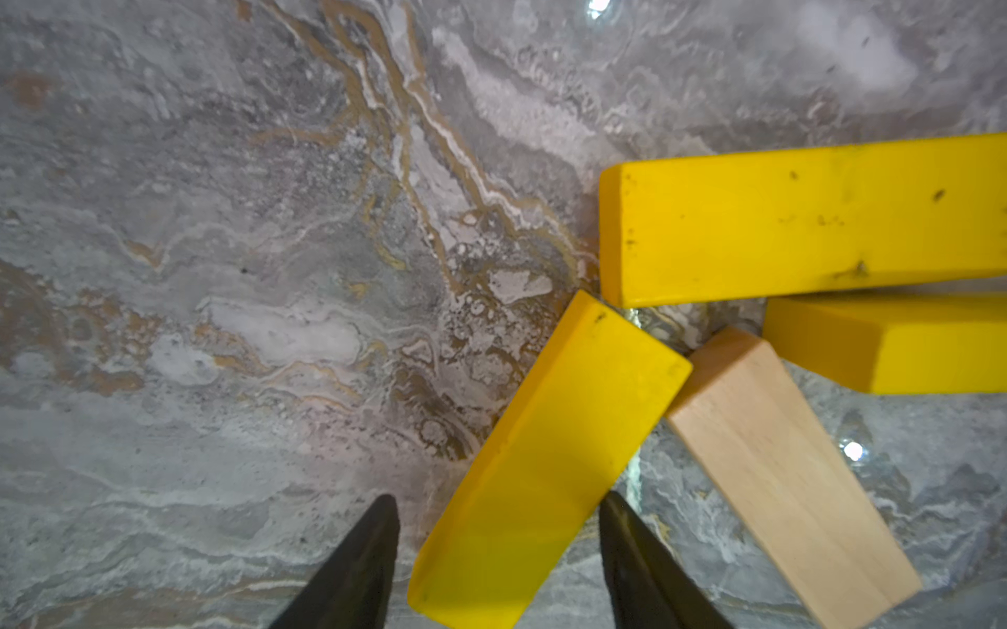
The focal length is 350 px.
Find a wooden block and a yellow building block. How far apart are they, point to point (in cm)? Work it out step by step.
Wooden block: pixel (742, 418), depth ≈ 8.6 cm
Yellow building block: pixel (603, 383), depth ≈ 8.2 cm
Offset in the image plane ≈ 3.6 cm
Depth offset = 8.6 - 8.2 = 0.4 cm
Distance = √(offset in the image plane² + depth offset²) = √(3.6² + 0.4²) = 3.6 cm
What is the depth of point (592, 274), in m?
0.093
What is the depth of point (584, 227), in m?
0.090
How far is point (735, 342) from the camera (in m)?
0.089
